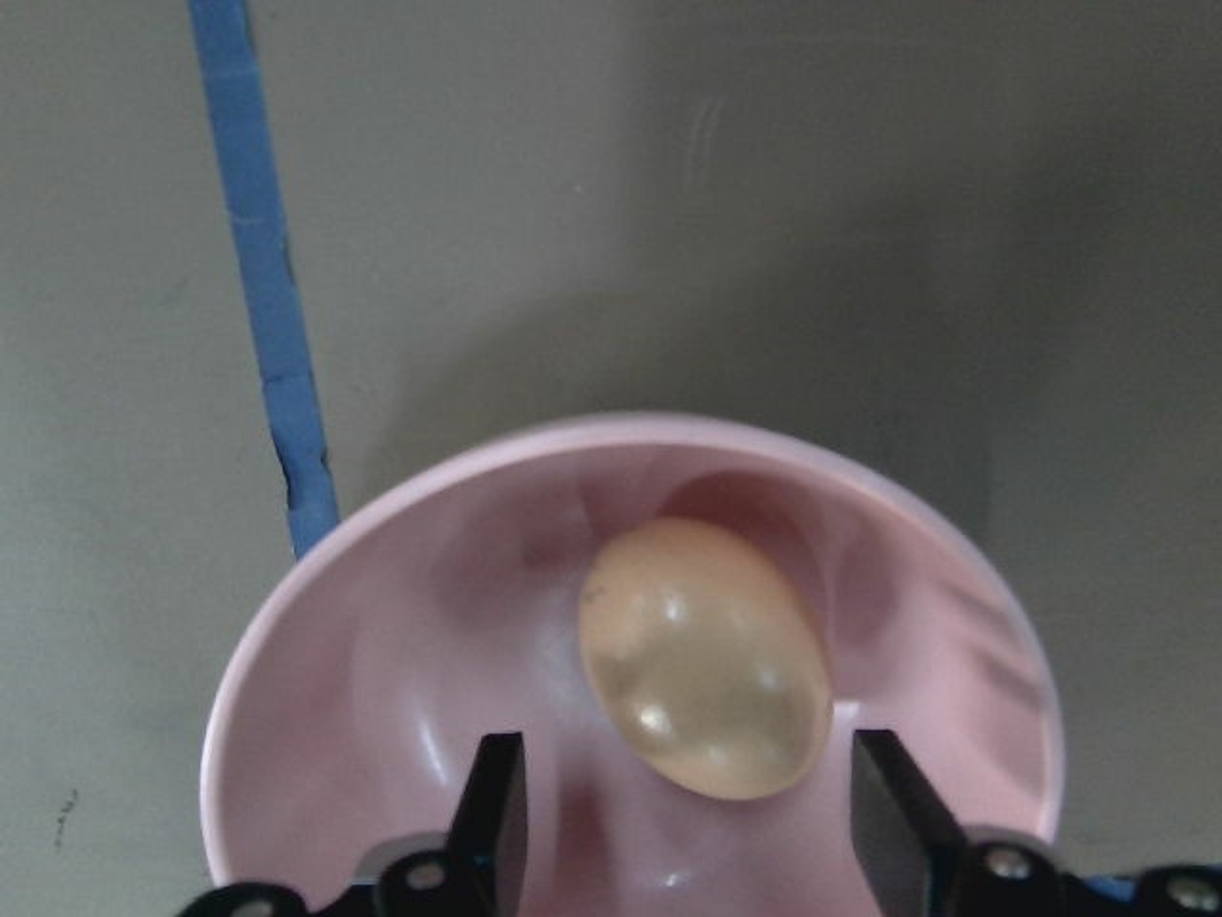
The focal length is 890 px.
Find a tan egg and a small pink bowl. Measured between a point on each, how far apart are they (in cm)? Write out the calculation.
Tan egg: pixel (701, 648), depth ≈ 15.4 cm
Small pink bowl: pixel (422, 631), depth ≈ 16.8 cm
Difference in the image plane ≈ 5.2 cm
Depth difference = 16.8 - 15.4 = 1.4 cm
Total distance = sqrt(difference in the image plane^2 + depth difference^2) = sqrt(5.2^2 + 1.4^2) = 5.4 cm
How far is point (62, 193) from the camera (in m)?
0.16
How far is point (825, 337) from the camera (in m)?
0.17
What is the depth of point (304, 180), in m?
0.16
